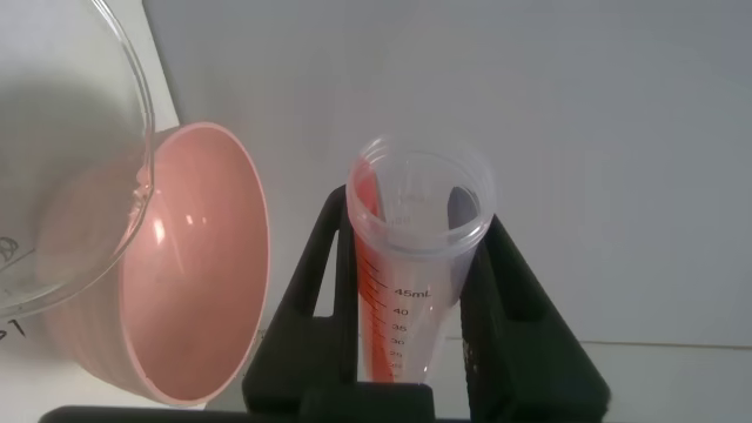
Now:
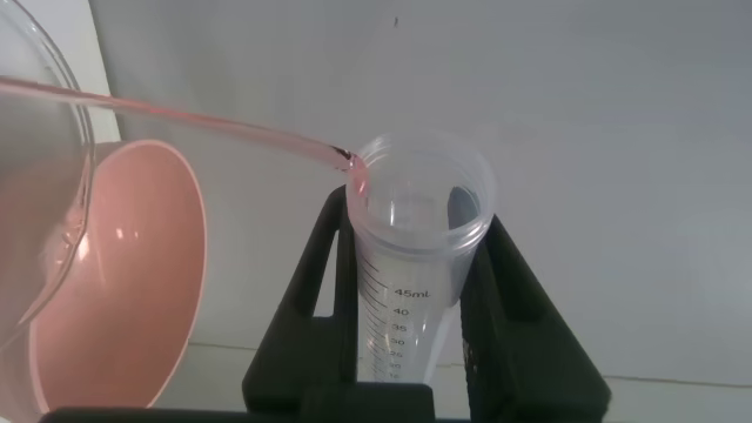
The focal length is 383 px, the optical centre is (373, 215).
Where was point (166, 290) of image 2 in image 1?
[236, 273]
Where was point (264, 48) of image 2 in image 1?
[305, 25]
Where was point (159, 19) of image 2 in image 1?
[204, 13]
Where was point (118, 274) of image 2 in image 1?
[192, 260]
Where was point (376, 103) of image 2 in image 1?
[422, 66]
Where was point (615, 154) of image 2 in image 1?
[701, 84]
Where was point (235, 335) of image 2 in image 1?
hidden
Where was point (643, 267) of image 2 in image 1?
[748, 214]
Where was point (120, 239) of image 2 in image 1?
[190, 225]
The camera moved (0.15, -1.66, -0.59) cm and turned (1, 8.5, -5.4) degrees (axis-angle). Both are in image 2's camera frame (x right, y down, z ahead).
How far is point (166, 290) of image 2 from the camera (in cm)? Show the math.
In image 1: (236, 273)
Lens distortion: small
Corrected for the turn = (236, 273) rotated by (-1, -8.5, 5.4) degrees = (162, 267)
Disparity in y = 267 − 290 = -23 px
Pixels from centre = 267 − 215 = 52 px
Depth = (focal length × move down − pixels from centre × move ahead) / disparity = (383 × (-1.66) − 52 × (-0.59)) / (-23) = (-635.78 − (-30.68)) / (-23) = -605.1 / (-23) = 26.3 cm
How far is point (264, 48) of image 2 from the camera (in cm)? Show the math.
In image 1: (305, 25)
Lens distortion: small
Corrected for the turn = (305, 25) rotated by (-1, -8.5, 5.4) degrees = (264, 18)
Disparity in y = 18 − 48 = -30 px
Pixels from centre = 18 − 215 = -197 px
Depth = (focal length × move down − pixels from centre × move ahead) / disparity = (383 × (-1.66) − (-197) × (-0.59)) / (-30) = (-635.78 − 116.23) / (-30) = -752.01 / (-30) = 25.1 cm
